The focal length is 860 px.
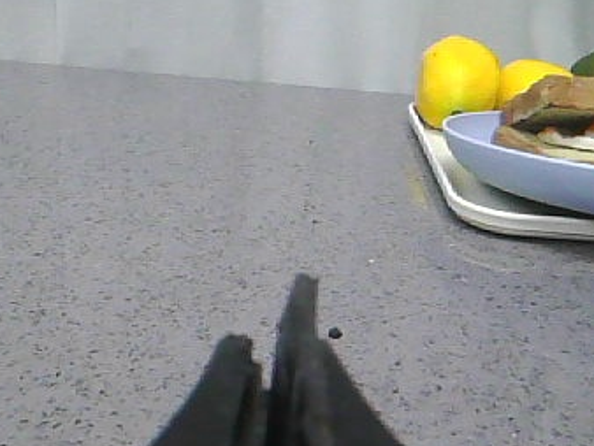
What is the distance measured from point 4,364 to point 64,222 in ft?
0.454

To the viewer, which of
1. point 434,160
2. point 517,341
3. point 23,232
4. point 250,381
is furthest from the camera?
point 434,160

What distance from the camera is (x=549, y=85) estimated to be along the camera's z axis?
48.7cm

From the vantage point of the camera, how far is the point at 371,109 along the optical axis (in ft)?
2.366

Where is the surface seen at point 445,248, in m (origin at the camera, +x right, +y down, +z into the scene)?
(0.075, 0.013, 0.440)

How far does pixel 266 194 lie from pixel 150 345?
186mm

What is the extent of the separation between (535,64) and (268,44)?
242mm

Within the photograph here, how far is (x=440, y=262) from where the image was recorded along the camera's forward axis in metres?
0.423

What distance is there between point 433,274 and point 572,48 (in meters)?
0.443

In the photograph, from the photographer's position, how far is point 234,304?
0.363m

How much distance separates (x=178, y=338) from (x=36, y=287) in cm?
7.4

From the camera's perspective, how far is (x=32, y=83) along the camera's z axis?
71.5 cm

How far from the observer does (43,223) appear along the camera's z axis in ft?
1.410

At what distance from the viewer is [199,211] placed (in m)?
0.462

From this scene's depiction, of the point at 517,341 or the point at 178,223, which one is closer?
the point at 517,341

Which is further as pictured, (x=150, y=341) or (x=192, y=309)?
(x=192, y=309)

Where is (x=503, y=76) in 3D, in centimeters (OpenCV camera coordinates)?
(15.5, -11.0, 64.9)

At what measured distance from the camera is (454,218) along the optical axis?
483 millimetres

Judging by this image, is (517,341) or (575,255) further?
(575,255)

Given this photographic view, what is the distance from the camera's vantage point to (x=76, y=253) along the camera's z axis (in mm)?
399

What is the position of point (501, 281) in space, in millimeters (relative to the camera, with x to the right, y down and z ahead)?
(96, 27, 406)

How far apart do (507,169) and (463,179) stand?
83 millimetres

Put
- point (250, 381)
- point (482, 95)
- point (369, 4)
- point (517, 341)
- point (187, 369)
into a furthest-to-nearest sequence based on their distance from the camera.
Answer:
point (369, 4) > point (482, 95) > point (517, 341) > point (187, 369) > point (250, 381)
